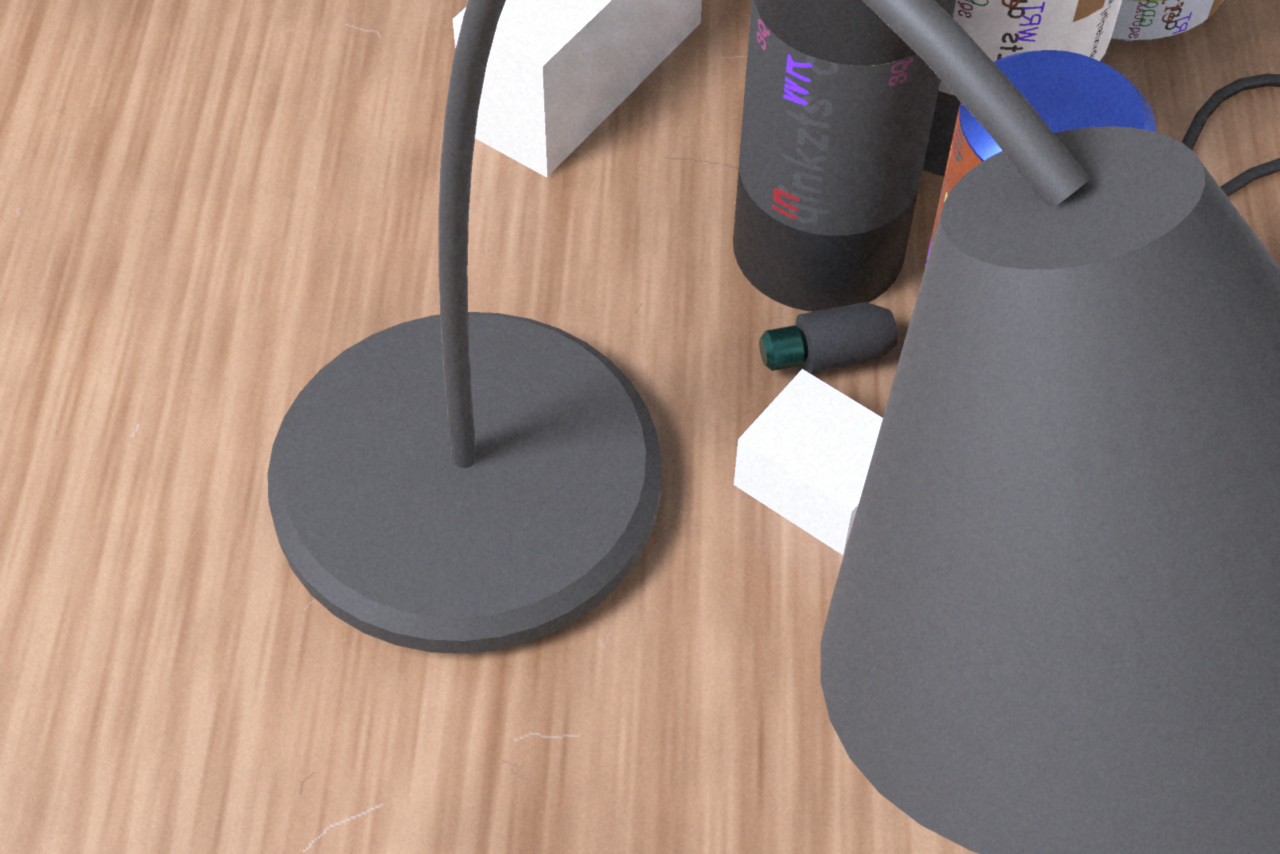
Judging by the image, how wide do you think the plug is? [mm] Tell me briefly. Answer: Just about 19 mm.
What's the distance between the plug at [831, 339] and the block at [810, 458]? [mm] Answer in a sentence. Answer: I get 53 mm.
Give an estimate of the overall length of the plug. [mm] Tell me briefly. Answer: Best guess, 46 mm.
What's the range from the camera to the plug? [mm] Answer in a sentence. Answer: The plug sits about 603 mm away.
